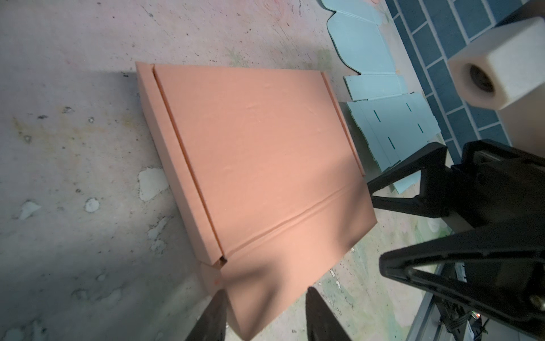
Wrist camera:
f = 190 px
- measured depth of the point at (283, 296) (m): 0.107
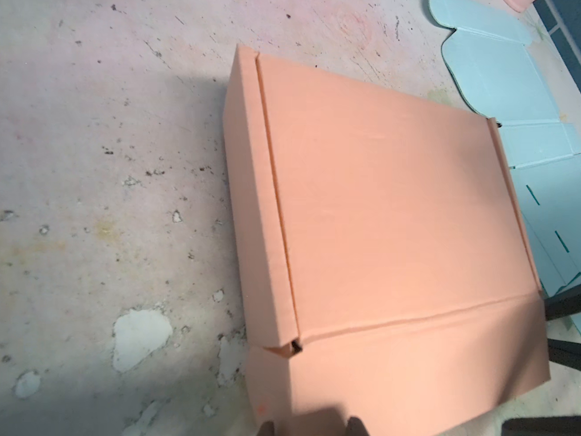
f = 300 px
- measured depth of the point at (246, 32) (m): 0.195
